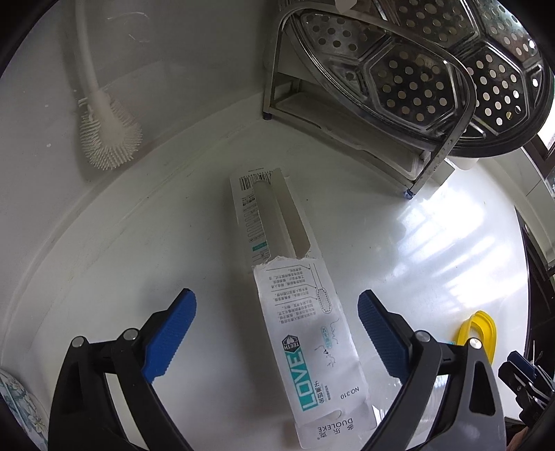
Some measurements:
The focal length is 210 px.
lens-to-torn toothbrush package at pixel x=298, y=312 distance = 12.2 cm
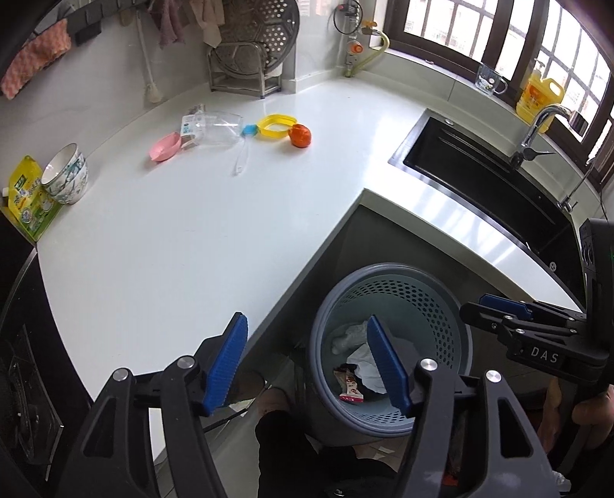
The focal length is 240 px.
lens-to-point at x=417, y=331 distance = 42.7 cm
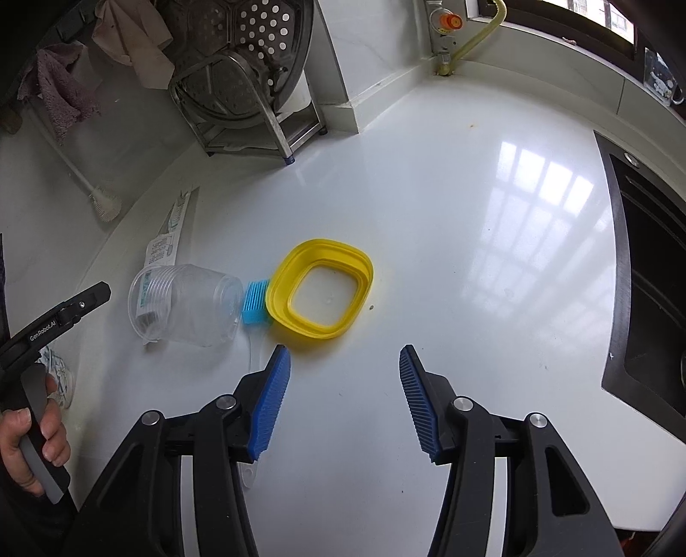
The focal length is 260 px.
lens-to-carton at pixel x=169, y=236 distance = 26.0 cm
